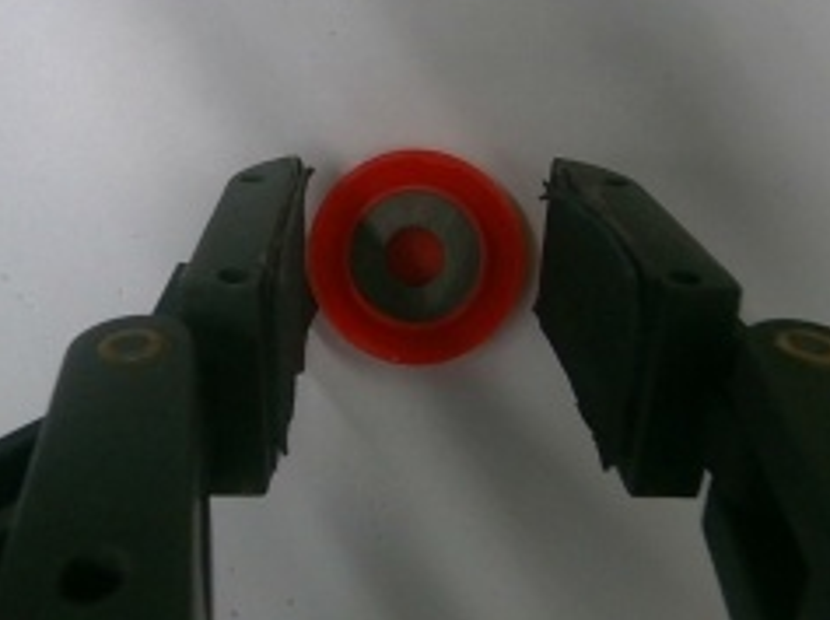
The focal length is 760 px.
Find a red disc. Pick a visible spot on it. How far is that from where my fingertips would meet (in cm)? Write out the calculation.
Where the fingertips would meet: at (426, 247), depth ~ 11.2 cm
Red disc: at (453, 264), depth ~ 10.3 cm
Forward = object depth - fingertip depth = 10.3 - 11.2 = -0.9 cm
Right of the fingertips ~ 0.3 cm
Down from the fingertips ~ 0.2 cm
Distance = sqrt(forward**2 + right**2 + down**2) = sqrt((-0.9)**2 + 0.3**2 + 0.2**2) = 1.0 cm
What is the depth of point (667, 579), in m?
0.108
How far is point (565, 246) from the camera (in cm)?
8.8
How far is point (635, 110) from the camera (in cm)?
11.2
